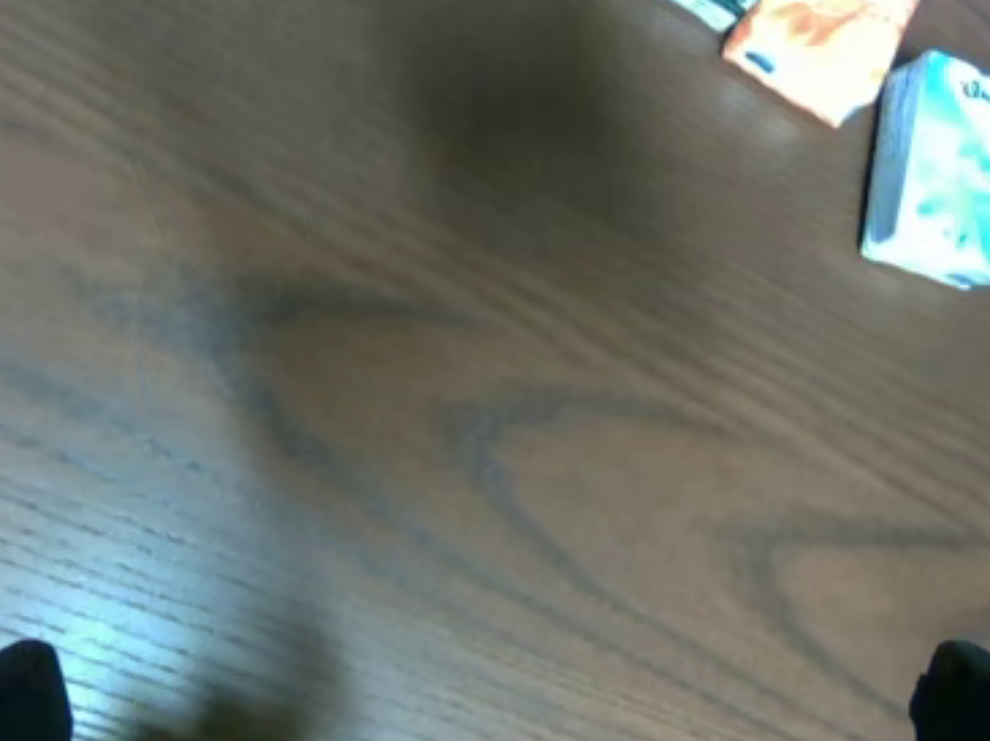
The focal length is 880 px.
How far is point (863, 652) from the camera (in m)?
0.318
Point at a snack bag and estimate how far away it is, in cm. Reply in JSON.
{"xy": [817, 33], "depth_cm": 30.0}
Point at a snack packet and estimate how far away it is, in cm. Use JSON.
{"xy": [945, 218], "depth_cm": 30.7}
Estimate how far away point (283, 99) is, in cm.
27.7
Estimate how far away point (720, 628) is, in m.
0.304
